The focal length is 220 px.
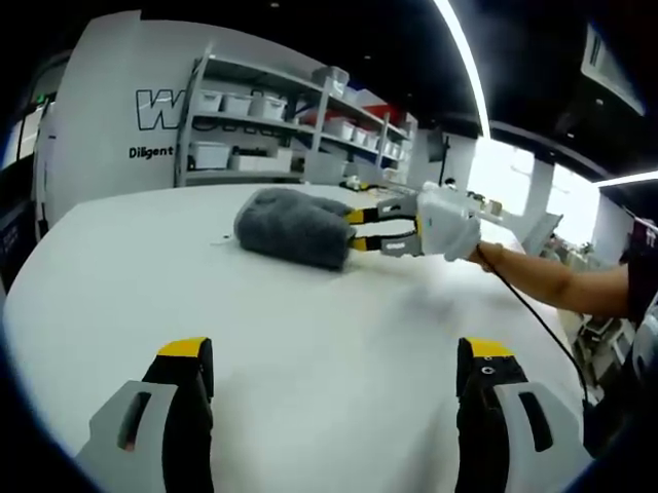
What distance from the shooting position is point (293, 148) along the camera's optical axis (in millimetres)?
2867

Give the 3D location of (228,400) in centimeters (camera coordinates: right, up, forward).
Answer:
(-6.9, -10.1, 10.5)

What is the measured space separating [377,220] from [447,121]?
6.160 metres

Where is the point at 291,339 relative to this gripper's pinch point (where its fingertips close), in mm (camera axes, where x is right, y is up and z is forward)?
(-34, -29, 49)

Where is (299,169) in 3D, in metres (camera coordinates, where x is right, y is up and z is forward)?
(-0.449, 1.011, 2.744)

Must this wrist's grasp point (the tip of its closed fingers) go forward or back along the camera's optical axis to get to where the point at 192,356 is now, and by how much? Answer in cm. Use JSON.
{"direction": "back", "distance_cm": 4.9}

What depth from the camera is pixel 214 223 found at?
39.5 centimetres

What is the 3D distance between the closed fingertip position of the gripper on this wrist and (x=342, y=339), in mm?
70

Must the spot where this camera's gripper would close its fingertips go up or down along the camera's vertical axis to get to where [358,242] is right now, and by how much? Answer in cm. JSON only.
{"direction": "up", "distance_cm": 5.6}

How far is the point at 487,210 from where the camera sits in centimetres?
307.4

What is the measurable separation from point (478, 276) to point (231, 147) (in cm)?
272.7

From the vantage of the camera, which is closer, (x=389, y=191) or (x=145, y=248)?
(x=145, y=248)

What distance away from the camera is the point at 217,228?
37.4 centimetres

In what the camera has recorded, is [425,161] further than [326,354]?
Yes

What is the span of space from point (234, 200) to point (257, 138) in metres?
2.330

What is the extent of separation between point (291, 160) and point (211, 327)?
2710mm

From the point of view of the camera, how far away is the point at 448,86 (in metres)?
2.913

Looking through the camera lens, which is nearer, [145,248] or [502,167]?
[145,248]

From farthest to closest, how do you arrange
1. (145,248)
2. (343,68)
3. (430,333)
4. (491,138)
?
(491,138), (343,68), (145,248), (430,333)

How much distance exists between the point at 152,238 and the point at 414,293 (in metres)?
0.430

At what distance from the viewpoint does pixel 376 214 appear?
315 millimetres

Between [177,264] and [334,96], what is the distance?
2.894 metres

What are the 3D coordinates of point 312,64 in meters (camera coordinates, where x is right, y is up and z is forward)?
(-0.330, 2.783, 2.460)

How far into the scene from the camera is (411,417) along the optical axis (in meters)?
0.112

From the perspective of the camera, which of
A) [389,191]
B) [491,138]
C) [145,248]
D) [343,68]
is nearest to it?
[145,248]

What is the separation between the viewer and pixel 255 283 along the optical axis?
0.240 meters

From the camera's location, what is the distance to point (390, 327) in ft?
0.687
